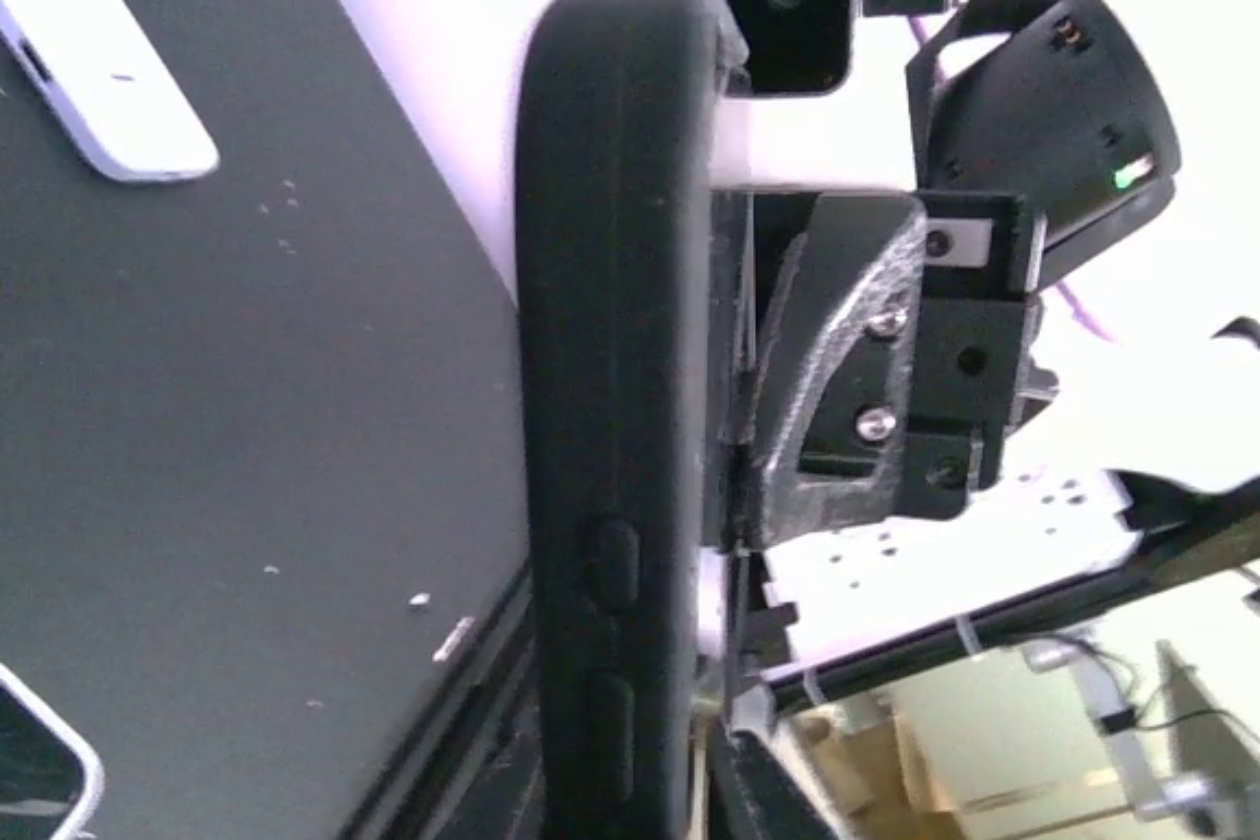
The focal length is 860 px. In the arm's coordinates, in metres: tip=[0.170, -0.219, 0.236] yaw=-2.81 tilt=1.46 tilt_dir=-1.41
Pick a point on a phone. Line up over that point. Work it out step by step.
Phone: at (57, 12)
Where the gripper would land: below the picture
Offset right in the picture ≈ -0.158 m
Offset up in the picture ≈ 0.364 m
Picture right, in the arm's axes = (cos(yaw), sin(yaw)) = (cos(-2.81), sin(-2.81)) = (-0.946, -0.326)
Picture up, in the arm's axes = (-sin(yaw), cos(yaw)) = (0.326, -0.946)
Move = offset right × picture right + offset up × picture up = -0.158 × (-0.946, -0.326) + 0.364 × (0.326, -0.946) = (0.268, -0.293) m
New position = tip + move = (0.170, -0.219) + (0.268, -0.293) = (0.438, -0.512) m
Distance to move = √(0.268² + (-0.293)²) = 0.397 m
Lined up to begin with (within 0.02 m)? 0.397 ≥ 0.02, so no
